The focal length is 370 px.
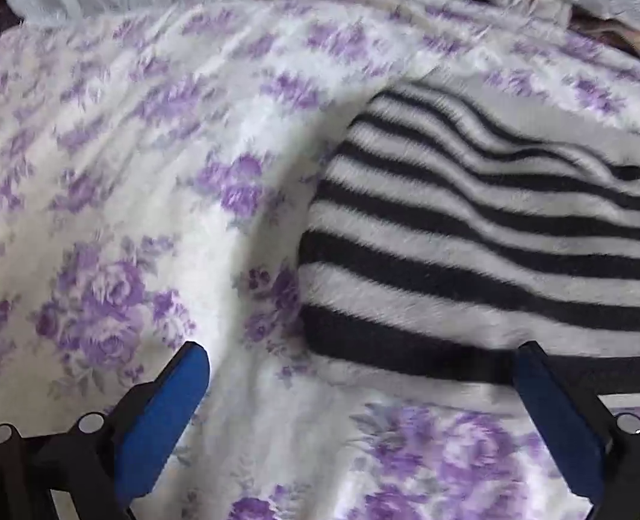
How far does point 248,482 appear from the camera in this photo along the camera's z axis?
0.353ft

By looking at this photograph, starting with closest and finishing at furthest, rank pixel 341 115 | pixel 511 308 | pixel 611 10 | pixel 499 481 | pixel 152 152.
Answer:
pixel 499 481 → pixel 511 308 → pixel 152 152 → pixel 341 115 → pixel 611 10

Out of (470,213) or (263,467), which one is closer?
(263,467)

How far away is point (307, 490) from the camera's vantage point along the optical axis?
0.104m

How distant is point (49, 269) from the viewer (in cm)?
14.6

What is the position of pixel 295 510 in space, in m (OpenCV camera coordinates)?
(-0.010, 0.081, 0.100)

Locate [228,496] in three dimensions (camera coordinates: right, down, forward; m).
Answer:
(-0.033, 0.080, 0.105)

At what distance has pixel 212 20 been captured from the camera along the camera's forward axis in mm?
326

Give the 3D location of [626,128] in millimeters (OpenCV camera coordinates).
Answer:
(272, -117, 232)

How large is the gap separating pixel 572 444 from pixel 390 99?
18.8 cm

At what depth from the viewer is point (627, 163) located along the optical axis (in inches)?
7.71

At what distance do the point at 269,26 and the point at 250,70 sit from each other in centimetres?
9.1

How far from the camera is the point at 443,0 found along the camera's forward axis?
320 mm

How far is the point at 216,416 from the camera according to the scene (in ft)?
0.405

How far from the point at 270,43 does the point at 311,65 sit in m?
0.053

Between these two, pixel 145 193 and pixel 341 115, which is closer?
pixel 145 193

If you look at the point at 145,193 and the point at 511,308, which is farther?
the point at 145,193

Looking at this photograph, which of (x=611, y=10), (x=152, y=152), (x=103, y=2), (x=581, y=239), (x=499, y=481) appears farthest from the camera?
(x=103, y=2)

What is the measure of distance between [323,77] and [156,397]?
24.9 cm

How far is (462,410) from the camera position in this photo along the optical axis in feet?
0.378

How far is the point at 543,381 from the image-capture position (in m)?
0.083

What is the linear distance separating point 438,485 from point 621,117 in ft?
1.112

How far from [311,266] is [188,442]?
0.259 ft
